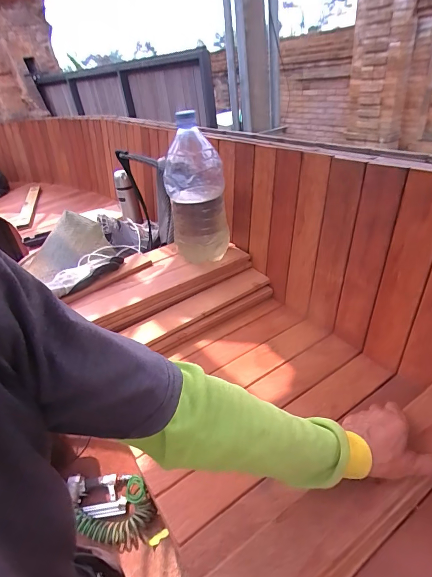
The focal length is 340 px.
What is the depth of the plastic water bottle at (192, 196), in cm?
75.0
